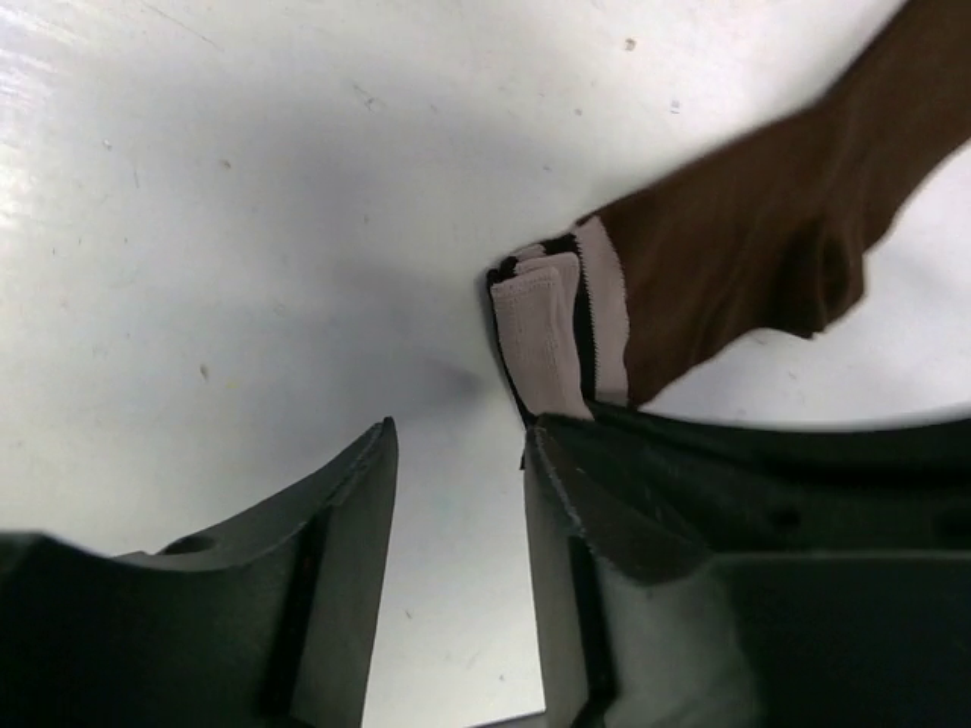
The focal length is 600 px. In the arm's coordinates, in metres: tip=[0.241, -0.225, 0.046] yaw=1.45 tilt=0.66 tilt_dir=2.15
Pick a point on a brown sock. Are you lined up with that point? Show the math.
Brown sock: pixel (753, 238)
Going straight down, the gripper lands at: (403, 379)
Offset right in the picture ~ 0.132 m
Offset up in the picture ~ 0.028 m
Picture right, in the arm's axes = (cos(yaw), sin(yaw)) = (cos(1.45), sin(1.45)) = (0.121, 0.993)
Picture up, in the arm's axes = (-sin(yaw), cos(yaw)) = (-0.993, 0.121)
Move = offset right * picture right + offset up * picture up = 0.132 * (0.121, 0.993) + 0.028 * (-0.993, 0.121) = (-0.012, 0.134) m
New position = tip + move = (0.241, -0.225) + (-0.012, 0.134) = (0.229, -0.091) m
Distance to move = sqrt((-0.012)**2 + 0.134**2) = 0.135 m
Lined up (within 0.02 m)? 0.135 >= 0.02, so no
